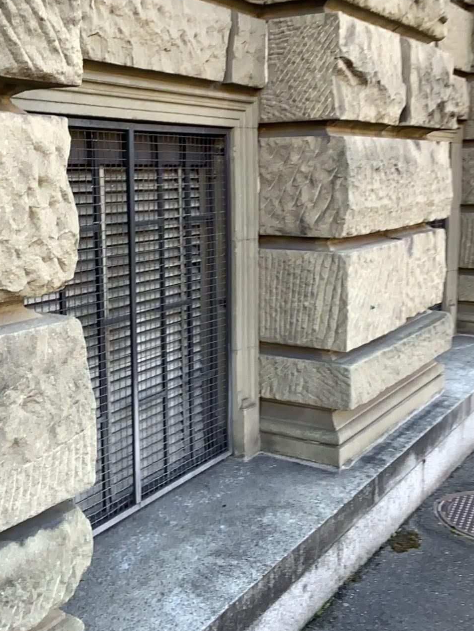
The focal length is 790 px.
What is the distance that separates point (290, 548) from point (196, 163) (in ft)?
5.21

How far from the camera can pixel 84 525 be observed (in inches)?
80.9

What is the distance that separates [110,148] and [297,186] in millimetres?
982

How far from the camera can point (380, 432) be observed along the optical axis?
152 inches

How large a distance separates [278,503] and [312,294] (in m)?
0.91

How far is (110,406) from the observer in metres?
3.01

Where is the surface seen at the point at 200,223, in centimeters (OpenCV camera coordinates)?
(-16, -40, 343)

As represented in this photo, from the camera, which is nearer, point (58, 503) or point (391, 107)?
point (58, 503)

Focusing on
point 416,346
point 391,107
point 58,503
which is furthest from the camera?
point 416,346

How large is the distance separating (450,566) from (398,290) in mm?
1312

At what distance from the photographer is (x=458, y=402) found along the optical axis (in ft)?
15.0

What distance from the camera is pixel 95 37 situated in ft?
7.92

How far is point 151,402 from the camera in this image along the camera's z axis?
3.23 metres

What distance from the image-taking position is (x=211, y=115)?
3223mm

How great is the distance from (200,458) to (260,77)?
172 centimetres

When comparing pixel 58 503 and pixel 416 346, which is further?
pixel 416 346

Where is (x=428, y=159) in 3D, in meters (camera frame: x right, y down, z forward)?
(0.98, -0.79, 4.03)

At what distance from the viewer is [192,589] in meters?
2.60

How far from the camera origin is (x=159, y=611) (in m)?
2.47

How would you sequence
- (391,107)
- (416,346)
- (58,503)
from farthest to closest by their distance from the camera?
(416,346) → (391,107) → (58,503)

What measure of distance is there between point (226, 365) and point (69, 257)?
183cm

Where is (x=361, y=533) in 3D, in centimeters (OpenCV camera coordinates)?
(52, 91, 341)
